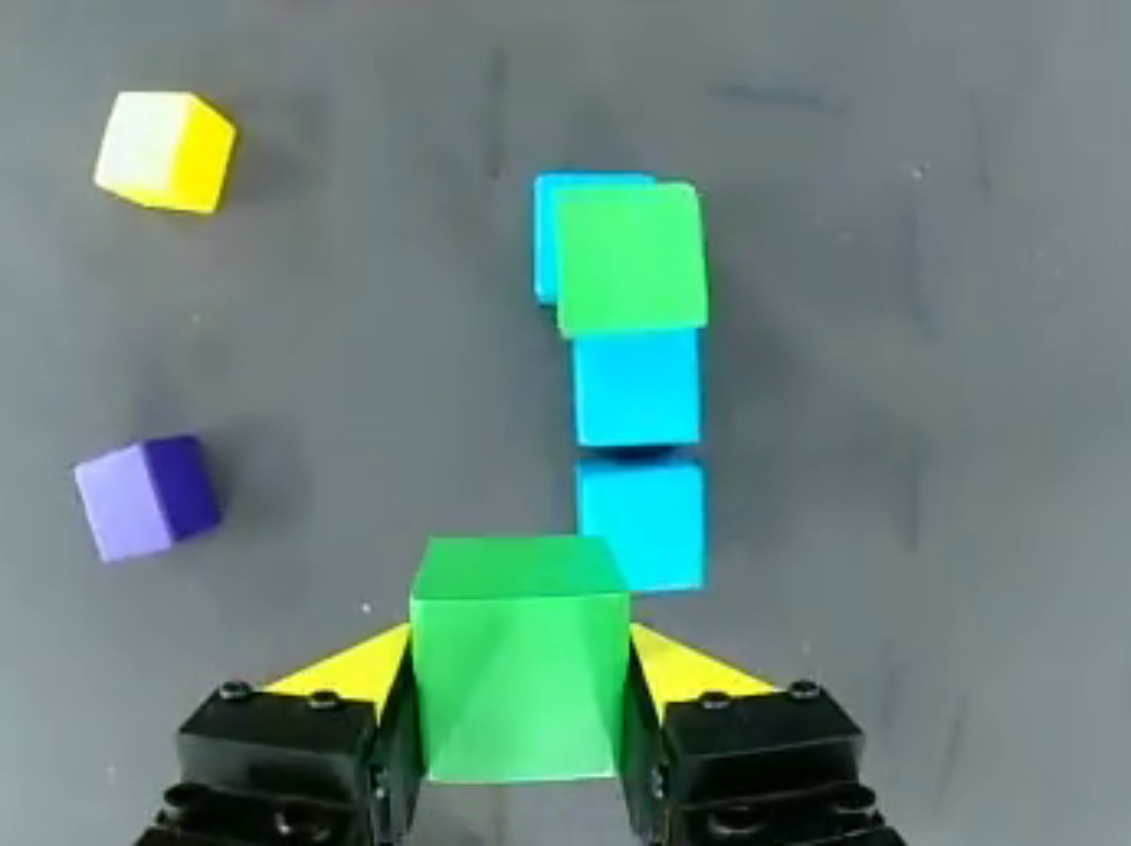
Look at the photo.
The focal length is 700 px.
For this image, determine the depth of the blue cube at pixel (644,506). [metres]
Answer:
Roughly 0.164 metres
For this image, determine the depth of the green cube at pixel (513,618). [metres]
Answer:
Roughly 0.086 metres
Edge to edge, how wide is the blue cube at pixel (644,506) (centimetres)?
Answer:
Roughly 3.0 centimetres
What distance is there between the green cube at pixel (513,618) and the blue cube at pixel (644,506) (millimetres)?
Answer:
Roughly 83 millimetres
